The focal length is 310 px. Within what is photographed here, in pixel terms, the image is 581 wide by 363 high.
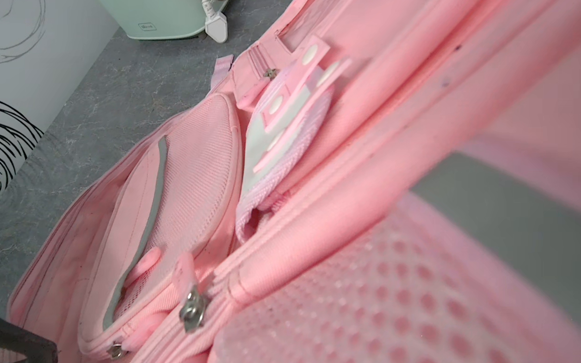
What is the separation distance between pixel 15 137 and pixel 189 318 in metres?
0.588

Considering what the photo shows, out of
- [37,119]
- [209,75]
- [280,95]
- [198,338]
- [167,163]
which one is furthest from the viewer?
[37,119]

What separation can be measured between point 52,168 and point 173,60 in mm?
262

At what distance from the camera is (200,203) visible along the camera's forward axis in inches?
7.47

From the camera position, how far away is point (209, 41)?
41.8 cm

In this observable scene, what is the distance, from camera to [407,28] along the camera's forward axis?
0.129m

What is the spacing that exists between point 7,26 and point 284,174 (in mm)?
629

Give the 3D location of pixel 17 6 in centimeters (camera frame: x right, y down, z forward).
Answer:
(-47.5, -28.6, 46.3)

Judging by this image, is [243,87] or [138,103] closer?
[243,87]

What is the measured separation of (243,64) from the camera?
0.281m

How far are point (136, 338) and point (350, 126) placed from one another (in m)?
0.158

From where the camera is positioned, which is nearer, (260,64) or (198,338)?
(198,338)

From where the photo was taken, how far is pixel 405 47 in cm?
12.6

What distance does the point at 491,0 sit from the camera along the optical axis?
0.395ft

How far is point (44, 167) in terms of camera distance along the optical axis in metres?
0.462

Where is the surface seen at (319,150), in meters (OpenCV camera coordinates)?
(0.011, -0.013, 0.136)

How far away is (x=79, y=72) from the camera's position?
1.847ft

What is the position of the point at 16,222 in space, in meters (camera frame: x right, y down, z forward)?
(-0.427, 0.060, 0.423)

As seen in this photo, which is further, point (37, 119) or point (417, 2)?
point (37, 119)

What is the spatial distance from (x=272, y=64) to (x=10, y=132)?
1.733 ft

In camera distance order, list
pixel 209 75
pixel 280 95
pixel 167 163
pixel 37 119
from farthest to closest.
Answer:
pixel 37 119, pixel 209 75, pixel 167 163, pixel 280 95

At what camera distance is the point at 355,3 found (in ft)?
0.579

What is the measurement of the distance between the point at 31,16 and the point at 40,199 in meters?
0.320
